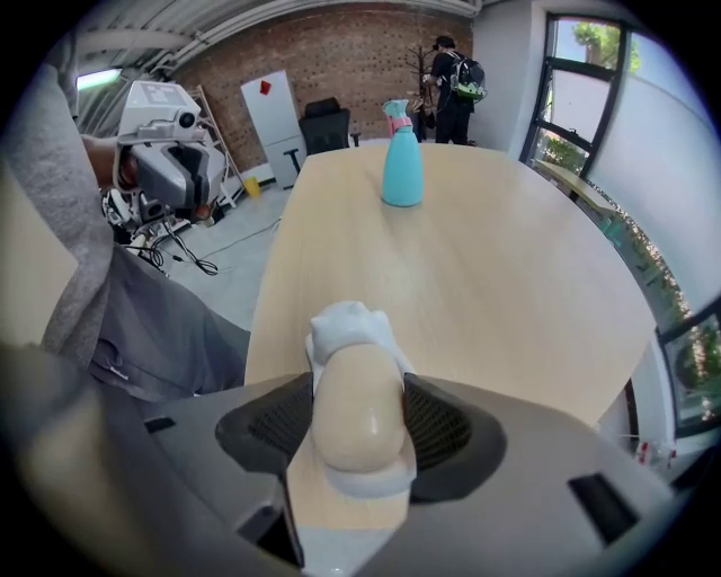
Please tell me the depth of the bench at pixel (507, 271) as seen from the camera. I need it in cm. Round it. About 21 centimeters
Could you estimate how far the spray bottle at pixel (401, 167) is from the camera? I need it in cm. Round it. About 25 centimeters
How far off is the point at (261, 241) from the bench at pixel (507, 271)? I need it in cm. Round it. About 190 centimeters
How far does the point at (259, 371) sit from the spray bottle at pixel (401, 167)? I need it in cm. Round it. About 37 centimeters
Give the depth of the point at (493, 293) relative to the camera. I need it in cm. Round it. About 19 centimeters
How far from the camera would you say the point at (424, 175) is? I need it in cm. Round it. About 39 centimeters
i need the depth for the point at (486, 298)
I need it in cm. Round it. About 19 centimeters
Work out how far the point at (261, 241) is from the camera's viewpoint. I need it in cm. Round it. About 158 centimeters
